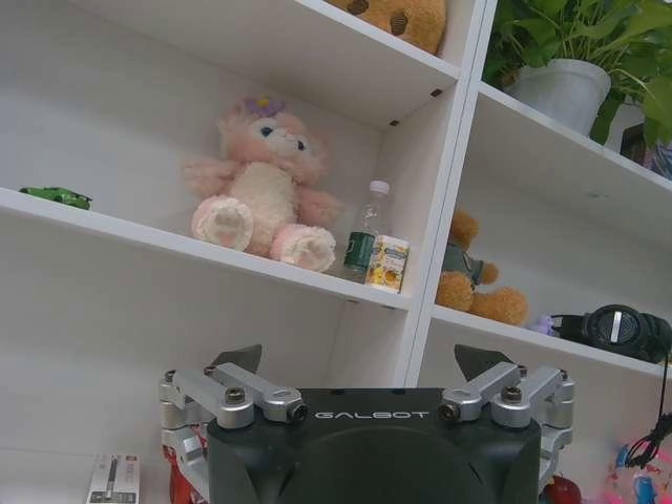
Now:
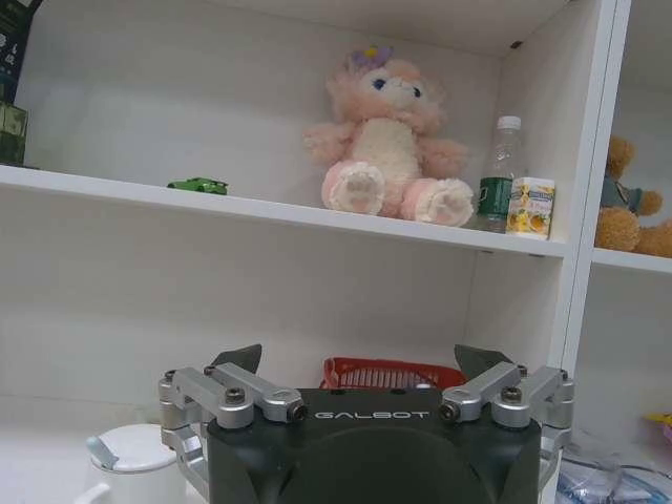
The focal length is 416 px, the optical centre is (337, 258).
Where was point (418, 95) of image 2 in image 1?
[301, 148]
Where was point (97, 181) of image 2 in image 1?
out of view
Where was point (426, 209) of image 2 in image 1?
[291, 252]
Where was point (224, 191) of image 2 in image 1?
[86, 206]
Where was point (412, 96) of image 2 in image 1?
[295, 147]
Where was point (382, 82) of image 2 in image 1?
[269, 130]
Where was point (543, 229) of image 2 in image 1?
[395, 283]
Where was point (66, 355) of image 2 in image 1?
out of view
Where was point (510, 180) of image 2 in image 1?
[373, 236]
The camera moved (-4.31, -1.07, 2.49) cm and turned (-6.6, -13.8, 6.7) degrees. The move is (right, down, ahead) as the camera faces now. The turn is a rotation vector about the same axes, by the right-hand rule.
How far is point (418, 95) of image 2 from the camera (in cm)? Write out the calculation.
In image 1: (301, 148)
Lens distortion: small
With the camera's turn undone = (301, 148) rotated by (6.6, 13.8, -6.7) degrees = (386, 93)
Disparity in x = 386 - 418 = -32 px
Pixels from centre = 386 - 337 = 49 px
Depth = (focal length * move right - pixels from centre * move ahead) / disparity = (416 * (-4.31) - 49 * 2.49) / (-32) = (-1792.96 - 122.01) / (-32) = -1914.97 / (-32) = 59.8 cm
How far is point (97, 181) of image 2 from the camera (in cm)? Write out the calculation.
In image 1: out of view, so can't triangulate
Estimated depth ~ 43.6 cm
